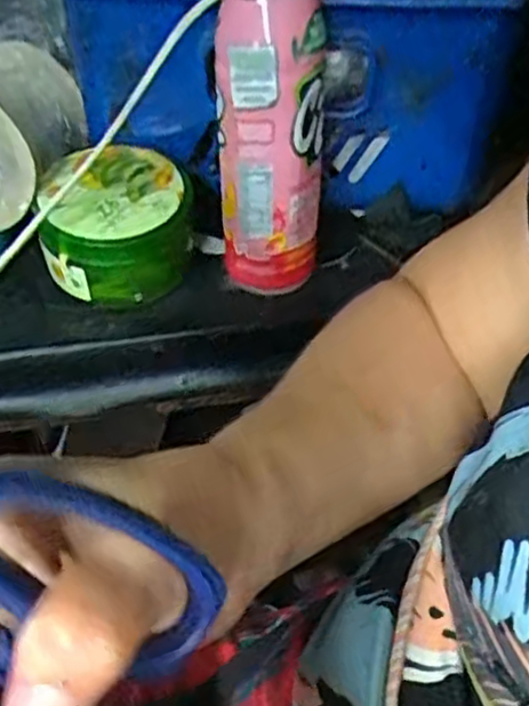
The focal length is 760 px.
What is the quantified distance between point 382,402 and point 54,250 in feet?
0.966

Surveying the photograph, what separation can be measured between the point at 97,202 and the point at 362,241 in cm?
18.9

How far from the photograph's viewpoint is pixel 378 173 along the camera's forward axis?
1.906 feet

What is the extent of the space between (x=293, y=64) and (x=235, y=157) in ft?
0.218

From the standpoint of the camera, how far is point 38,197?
0.525m

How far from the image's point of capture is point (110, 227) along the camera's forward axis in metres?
0.508

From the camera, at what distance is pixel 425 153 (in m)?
0.575

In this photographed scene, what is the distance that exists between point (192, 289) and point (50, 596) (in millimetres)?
408

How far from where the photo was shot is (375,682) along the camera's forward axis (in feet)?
0.842

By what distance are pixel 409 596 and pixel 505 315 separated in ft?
0.373

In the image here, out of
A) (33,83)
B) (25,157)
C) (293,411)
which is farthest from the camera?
(33,83)

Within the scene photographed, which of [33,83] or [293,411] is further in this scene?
[33,83]

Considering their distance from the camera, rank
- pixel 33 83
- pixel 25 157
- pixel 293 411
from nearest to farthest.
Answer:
pixel 293 411
pixel 25 157
pixel 33 83

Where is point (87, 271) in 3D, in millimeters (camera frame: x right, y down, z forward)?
(-116, -48, 523)

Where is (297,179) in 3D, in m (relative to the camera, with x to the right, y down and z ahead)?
(0.019, -0.098, 0.503)

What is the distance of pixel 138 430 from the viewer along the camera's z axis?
20.89 inches

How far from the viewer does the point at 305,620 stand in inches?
11.95

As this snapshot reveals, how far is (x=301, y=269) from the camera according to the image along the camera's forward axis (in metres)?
0.544

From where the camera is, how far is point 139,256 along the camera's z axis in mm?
521

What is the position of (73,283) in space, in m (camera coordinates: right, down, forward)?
(-0.128, -0.041, 0.534)

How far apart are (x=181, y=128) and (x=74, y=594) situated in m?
0.450
